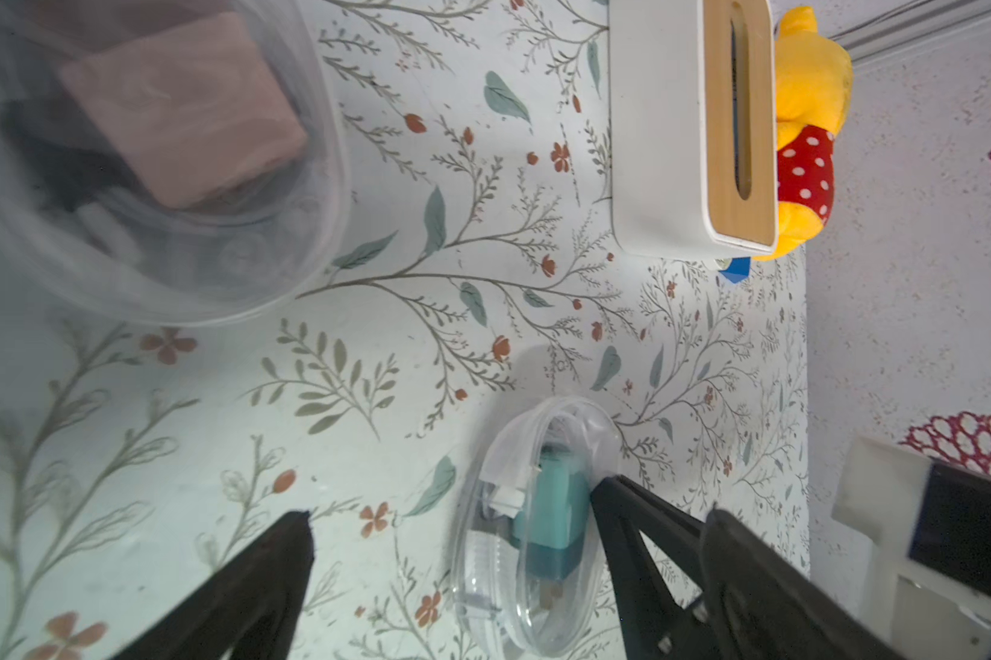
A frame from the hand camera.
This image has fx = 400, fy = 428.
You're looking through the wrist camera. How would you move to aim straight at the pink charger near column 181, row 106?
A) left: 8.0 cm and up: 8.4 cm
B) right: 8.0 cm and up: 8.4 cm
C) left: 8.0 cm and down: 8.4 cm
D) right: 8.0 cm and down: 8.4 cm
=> A
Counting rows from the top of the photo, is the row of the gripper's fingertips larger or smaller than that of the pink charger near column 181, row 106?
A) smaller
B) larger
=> B
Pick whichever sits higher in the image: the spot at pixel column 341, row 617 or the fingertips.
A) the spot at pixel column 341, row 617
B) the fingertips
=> B
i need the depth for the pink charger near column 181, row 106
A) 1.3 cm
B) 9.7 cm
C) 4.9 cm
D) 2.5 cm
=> B
